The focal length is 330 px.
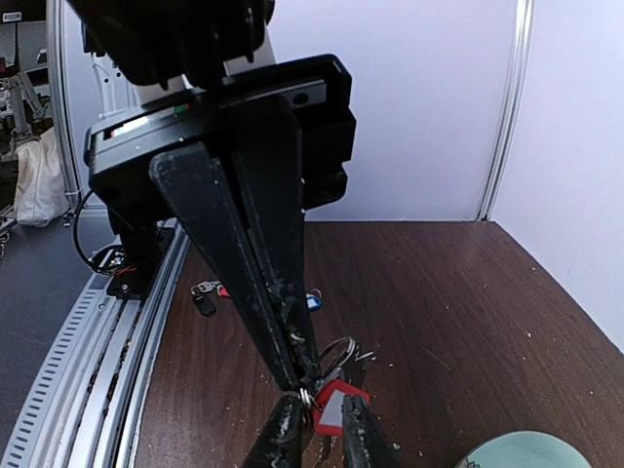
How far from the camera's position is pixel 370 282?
1.690ft

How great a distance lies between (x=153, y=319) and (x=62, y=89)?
53.7 centimetres

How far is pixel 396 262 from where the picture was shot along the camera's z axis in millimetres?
567

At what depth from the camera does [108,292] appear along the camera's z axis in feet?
1.392

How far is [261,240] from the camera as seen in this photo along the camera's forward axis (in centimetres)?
9.0

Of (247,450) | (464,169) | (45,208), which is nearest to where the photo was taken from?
(247,450)

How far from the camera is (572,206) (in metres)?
0.507

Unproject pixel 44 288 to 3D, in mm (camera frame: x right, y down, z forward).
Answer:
(-447, 93, 412)

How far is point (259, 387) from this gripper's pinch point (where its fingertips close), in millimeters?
278

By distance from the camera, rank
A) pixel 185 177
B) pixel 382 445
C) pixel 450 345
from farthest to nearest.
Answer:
pixel 450 345, pixel 185 177, pixel 382 445

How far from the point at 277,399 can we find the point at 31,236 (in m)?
0.623

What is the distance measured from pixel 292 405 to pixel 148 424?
0.963 ft

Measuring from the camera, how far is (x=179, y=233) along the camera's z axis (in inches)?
23.29

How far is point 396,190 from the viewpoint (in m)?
0.747

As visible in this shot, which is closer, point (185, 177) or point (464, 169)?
point (185, 177)

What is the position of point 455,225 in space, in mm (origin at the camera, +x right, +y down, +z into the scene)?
(317, -14, 708)

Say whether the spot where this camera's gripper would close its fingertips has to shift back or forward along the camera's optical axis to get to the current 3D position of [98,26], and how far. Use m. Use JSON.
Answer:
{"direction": "back", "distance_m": 0.048}

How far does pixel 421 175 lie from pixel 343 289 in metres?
0.381

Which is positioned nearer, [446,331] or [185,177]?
[185,177]

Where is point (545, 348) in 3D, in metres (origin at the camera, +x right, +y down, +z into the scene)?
(0.341, 0.174, 0.390)

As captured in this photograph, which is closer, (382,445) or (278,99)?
(382,445)

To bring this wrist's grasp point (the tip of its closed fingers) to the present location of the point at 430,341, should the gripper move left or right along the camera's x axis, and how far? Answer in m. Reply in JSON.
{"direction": "right", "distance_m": 0.151}

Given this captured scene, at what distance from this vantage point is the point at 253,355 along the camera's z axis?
0.374 meters

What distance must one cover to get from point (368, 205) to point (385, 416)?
1.697ft

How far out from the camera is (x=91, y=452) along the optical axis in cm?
22.6

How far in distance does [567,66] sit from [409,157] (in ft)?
1.365

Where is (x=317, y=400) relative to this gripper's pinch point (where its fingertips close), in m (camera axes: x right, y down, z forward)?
(-0.001, -0.006, -0.004)
